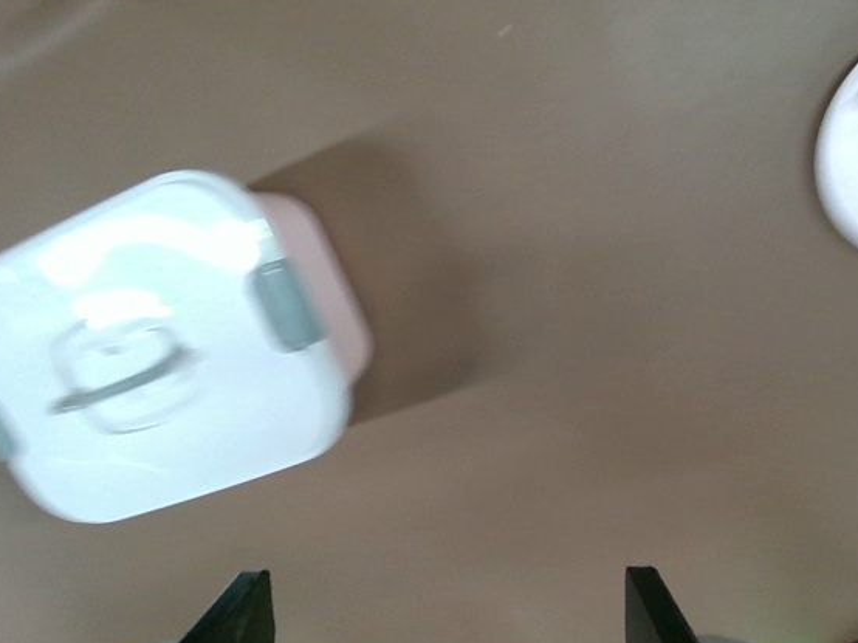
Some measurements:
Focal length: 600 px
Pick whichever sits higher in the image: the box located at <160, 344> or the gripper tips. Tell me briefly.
In the image, the box located at <160, 344> appears higher than the gripper tips.
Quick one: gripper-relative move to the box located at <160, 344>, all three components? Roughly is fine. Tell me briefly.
You'd move 25 cm to the left, 4 cm up and 32 cm forward.
